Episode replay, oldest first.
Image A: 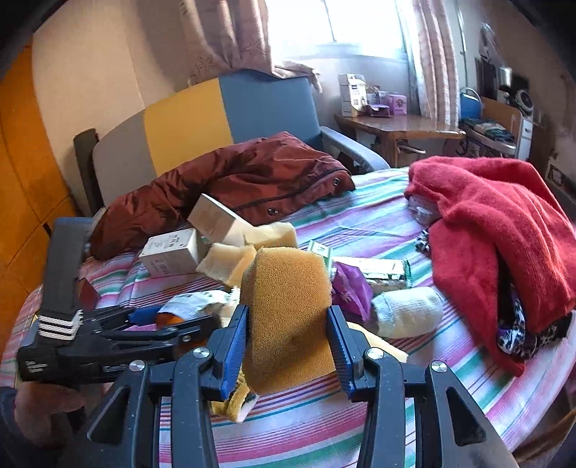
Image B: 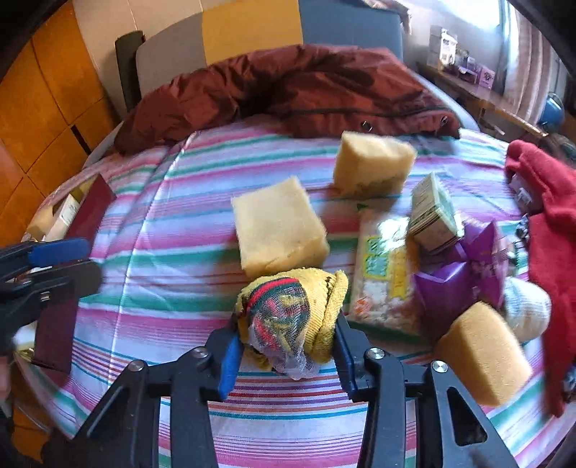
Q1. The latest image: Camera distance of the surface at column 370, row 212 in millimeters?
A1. 168

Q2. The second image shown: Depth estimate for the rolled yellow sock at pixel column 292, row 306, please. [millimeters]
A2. 84

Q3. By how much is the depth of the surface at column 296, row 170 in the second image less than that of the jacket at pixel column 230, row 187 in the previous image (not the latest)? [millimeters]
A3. 149

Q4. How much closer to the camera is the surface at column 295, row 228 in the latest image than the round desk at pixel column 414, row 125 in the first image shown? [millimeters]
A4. 592

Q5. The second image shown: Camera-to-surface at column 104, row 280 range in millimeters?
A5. 174

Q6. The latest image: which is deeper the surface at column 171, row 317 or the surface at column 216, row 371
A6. surface at column 171, row 317

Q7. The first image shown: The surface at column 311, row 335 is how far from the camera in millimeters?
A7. 99

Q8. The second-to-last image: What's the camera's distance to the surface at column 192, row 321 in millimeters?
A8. 159

